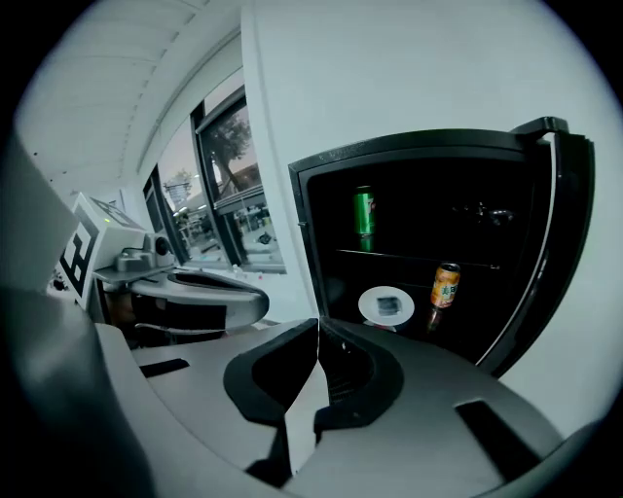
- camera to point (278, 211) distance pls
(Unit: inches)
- About 26 in.
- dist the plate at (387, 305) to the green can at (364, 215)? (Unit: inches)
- I'd say 9 in.
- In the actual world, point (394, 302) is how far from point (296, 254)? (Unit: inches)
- Just about 20 in.
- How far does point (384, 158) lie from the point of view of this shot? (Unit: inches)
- Depth: 6 in.
